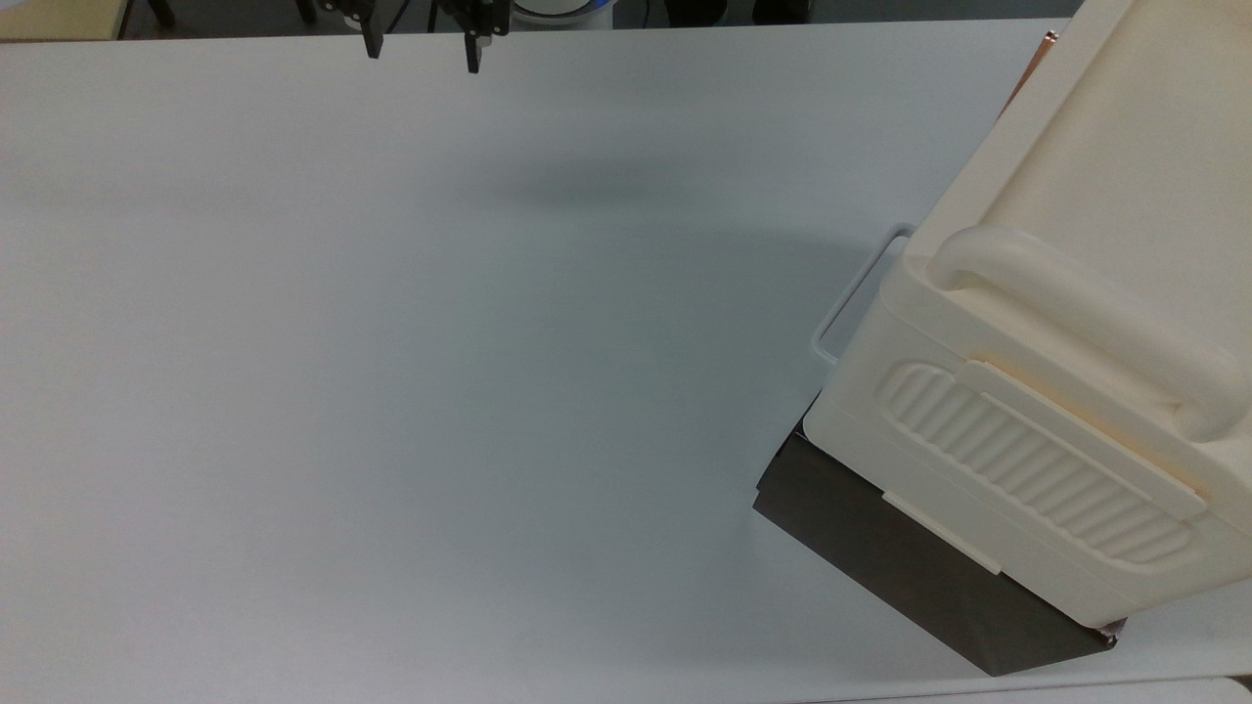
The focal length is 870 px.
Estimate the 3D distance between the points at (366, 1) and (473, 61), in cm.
8.6
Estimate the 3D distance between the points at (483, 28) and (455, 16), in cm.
2.6
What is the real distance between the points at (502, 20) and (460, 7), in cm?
3.0
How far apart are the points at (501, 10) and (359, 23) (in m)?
0.11
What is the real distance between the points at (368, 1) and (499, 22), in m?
0.09
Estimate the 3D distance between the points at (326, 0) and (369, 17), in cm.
3.2
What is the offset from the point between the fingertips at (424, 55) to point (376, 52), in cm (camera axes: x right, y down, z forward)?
-3.5, 0.1, -0.9
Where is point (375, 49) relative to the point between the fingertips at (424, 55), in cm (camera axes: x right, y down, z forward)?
-3.5, -0.1, -1.0
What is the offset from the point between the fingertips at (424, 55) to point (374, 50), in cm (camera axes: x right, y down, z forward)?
-3.5, 0.1, -1.3
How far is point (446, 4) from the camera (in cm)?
60.0
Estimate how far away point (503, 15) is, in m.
0.61
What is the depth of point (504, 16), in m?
0.61
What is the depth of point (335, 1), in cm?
61.5
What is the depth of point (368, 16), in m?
0.63
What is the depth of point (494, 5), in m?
0.60
